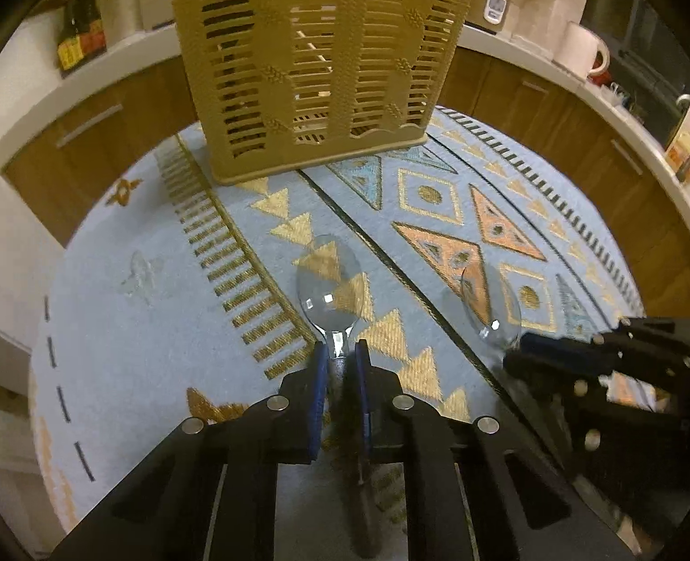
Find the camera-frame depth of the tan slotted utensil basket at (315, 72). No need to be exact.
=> Approximately 13cm.
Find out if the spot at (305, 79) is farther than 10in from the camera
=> No.
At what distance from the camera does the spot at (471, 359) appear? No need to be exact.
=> Approximately 13cm.
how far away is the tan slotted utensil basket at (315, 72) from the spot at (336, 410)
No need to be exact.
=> Approximately 18cm.
